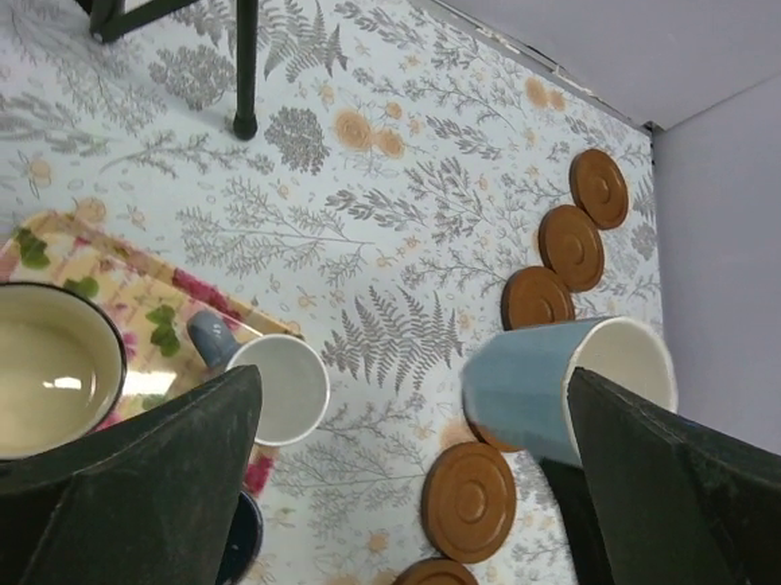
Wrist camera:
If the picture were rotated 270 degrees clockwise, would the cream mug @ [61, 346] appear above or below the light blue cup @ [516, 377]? Below.
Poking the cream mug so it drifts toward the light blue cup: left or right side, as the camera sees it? Left.
